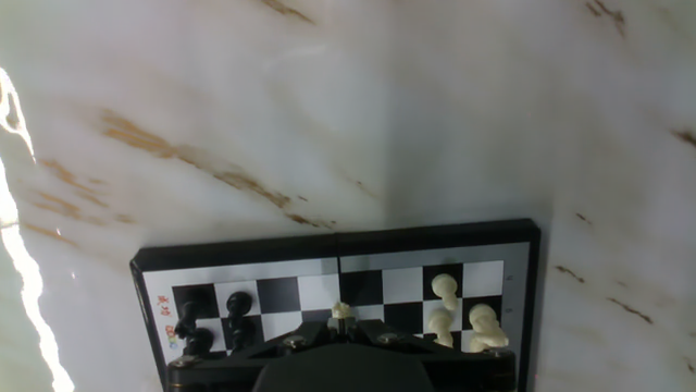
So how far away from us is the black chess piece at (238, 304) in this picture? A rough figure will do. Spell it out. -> Ten inches.
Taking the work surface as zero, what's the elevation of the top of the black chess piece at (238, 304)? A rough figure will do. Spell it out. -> One inch.
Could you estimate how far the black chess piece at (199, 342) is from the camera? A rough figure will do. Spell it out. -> Ten inches.
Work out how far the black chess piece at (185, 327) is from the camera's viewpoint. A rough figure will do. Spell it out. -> Ten inches.
